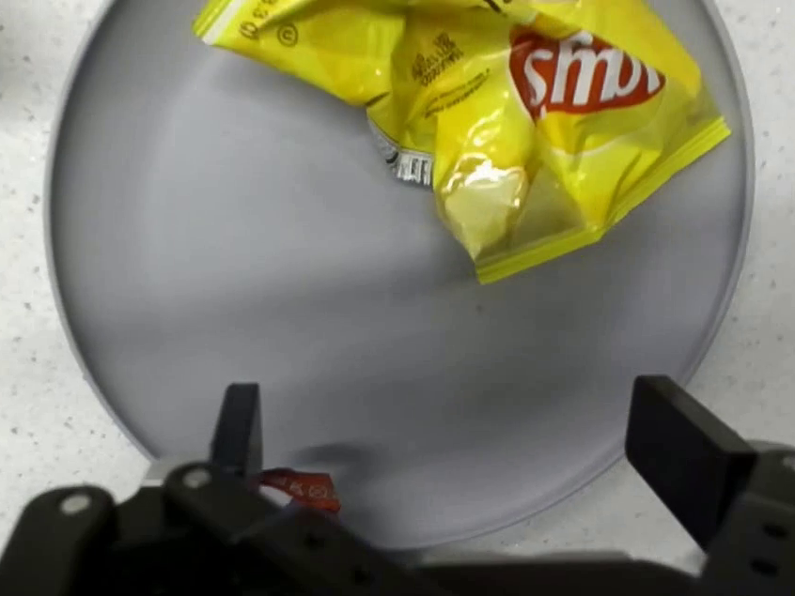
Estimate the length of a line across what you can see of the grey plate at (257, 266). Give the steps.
True size ≈ 26.8 cm
Edges: (54, 273), (737, 273)
Size in the image = 737 − 54 = 683 px
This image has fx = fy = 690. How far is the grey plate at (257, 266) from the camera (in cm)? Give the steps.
Depth = focal length × true size ÷ size in the image = 690 × 26.8 ÷ 683 = 27.1 cm
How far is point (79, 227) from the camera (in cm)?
25.0
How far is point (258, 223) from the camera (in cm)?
26.2
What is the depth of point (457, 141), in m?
0.221
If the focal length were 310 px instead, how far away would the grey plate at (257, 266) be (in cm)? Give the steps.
Depth = focal length × true size ÷ size in the image = 310 × 26.8 ÷ 683 = 12.2 cm
